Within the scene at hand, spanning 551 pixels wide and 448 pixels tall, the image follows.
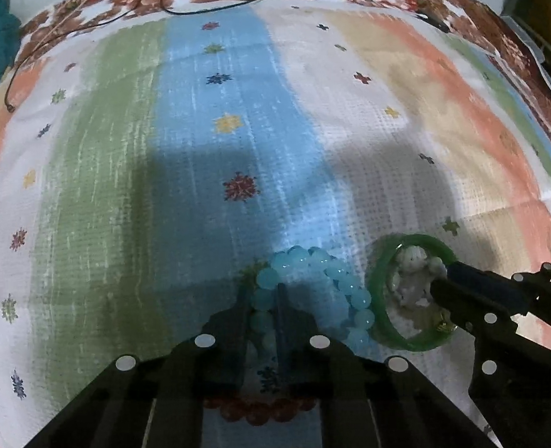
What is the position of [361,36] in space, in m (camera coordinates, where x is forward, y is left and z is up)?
(0.259, -0.118, 0.249)

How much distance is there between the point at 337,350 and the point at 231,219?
3.75 inches

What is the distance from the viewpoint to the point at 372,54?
238mm

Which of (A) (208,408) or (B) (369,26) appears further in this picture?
(B) (369,26)

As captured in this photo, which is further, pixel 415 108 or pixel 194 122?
pixel 415 108

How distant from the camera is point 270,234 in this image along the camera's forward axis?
14.2 cm

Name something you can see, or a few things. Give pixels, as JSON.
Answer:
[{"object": "green bangle", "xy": [374, 285]}, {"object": "dark red bead bracelet", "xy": [265, 410]}, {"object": "light blue bead bracelet", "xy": [344, 277]}, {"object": "pale stone charm bracelet", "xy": [415, 272]}, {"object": "thin dark cord", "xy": [206, 8]}]

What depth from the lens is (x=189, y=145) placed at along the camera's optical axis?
0.540ft

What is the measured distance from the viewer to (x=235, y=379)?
64 millimetres

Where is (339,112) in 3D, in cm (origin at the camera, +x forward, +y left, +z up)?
(18.6, -5.2, 8.8)

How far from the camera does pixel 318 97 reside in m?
0.19

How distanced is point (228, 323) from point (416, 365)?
0.375 ft

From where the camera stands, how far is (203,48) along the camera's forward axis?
217 millimetres

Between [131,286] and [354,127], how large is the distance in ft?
0.62

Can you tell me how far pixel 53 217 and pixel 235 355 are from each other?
16.7 cm

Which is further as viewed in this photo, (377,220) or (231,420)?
(377,220)

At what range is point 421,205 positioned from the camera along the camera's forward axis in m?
0.16

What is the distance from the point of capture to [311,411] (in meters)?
0.11
